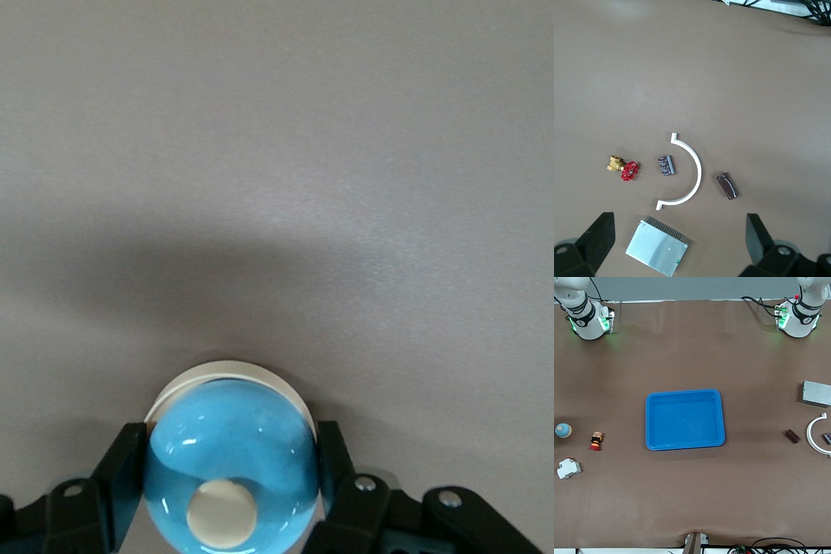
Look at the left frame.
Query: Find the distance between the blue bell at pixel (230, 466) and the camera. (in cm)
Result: It's 12.3 cm away.
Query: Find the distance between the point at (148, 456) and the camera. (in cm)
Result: It's 13.5 cm away.
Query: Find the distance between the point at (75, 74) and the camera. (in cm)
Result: It's 16.3 cm away.
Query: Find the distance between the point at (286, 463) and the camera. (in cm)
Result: It's 12.8 cm away.
